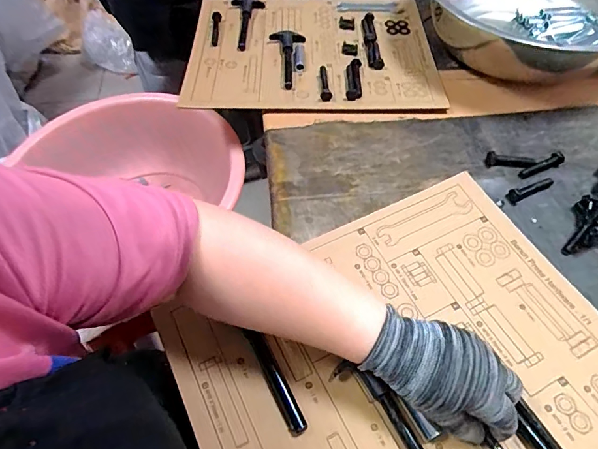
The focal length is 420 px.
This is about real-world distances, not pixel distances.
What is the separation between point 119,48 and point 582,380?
1915 millimetres

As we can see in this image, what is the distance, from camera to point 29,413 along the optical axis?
183 mm

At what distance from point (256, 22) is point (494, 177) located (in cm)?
47.1

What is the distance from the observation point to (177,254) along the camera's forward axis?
10.98 inches

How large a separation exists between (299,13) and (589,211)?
1.811ft

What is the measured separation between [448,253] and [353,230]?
102 mm

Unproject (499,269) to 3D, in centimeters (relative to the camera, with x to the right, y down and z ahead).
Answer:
(20.8, 4.6, 43.3)

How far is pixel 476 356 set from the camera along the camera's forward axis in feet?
1.004

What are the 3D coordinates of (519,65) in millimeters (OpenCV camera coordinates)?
(311, -224, 588)

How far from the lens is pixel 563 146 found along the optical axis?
22.15 inches

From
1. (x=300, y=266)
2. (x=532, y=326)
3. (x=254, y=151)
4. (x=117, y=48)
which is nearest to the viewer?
(x=300, y=266)

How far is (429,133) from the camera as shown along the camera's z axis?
0.568 m

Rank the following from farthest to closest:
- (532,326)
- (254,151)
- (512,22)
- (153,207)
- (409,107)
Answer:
(254,151)
(512,22)
(409,107)
(532,326)
(153,207)

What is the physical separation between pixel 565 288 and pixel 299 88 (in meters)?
0.422

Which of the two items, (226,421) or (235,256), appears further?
(226,421)

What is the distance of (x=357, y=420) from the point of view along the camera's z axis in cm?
34.9

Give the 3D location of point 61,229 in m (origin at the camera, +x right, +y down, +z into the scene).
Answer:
(-0.125, 0.003, 0.219)

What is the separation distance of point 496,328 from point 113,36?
1979mm

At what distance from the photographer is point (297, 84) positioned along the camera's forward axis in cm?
61.5

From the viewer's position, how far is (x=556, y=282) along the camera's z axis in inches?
16.83

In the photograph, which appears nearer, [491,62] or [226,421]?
[226,421]

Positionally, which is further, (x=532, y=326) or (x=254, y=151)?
(x=254, y=151)

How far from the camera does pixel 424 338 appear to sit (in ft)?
1.040
